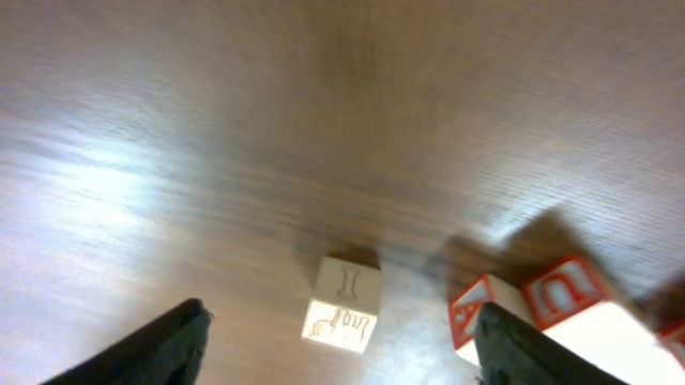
Q: To measure how far the pale wooden cube at pixel [583, 317] is from the gripper, holding the tape's zero end at the gripper, which way would the tape run as seen from the camera, left or right?
A: right
Q: If a robot used the pale wooden cube at pixel [583, 317]'s position as its estimate of where the block at pixel [340, 319] is, which way would that estimate be off in the image, left or right?
A: right
